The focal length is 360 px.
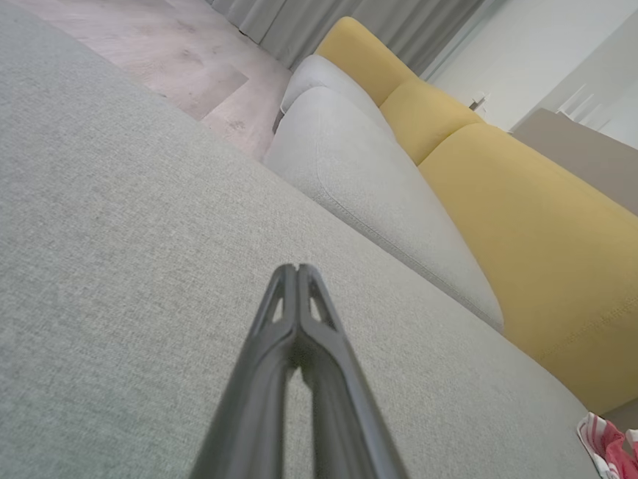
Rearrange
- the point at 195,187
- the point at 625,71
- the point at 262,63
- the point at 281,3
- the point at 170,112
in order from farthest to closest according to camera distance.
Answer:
the point at 281,3
the point at 262,63
the point at 625,71
the point at 170,112
the point at 195,187

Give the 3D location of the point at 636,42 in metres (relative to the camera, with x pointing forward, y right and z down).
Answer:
(1.641, 1.415, -0.881)

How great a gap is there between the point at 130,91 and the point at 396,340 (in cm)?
32.6

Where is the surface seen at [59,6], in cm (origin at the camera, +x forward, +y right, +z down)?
(118.1, -91.0, -82.0)

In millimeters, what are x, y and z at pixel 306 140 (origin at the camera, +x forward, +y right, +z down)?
(840, -31, -230)

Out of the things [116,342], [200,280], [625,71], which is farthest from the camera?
[625,71]

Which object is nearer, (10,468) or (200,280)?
(10,468)

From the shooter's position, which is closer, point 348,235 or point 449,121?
point 348,235

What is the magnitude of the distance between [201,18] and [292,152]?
2295 millimetres

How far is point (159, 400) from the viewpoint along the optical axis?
0.143 metres

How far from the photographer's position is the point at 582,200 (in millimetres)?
922

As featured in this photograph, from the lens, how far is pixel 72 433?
11.6 centimetres

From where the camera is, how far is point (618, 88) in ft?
5.718

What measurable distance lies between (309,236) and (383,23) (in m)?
3.554

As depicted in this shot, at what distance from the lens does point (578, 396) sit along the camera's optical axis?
811 mm

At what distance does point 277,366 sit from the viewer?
0.072 metres

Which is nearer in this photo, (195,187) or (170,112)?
(195,187)

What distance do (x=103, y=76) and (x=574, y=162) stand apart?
161.2cm

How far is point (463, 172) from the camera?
4.516 feet

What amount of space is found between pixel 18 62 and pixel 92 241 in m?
0.177

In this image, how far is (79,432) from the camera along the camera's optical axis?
0.118 meters

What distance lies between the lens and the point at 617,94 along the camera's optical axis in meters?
1.758

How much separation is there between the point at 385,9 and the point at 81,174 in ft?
12.035
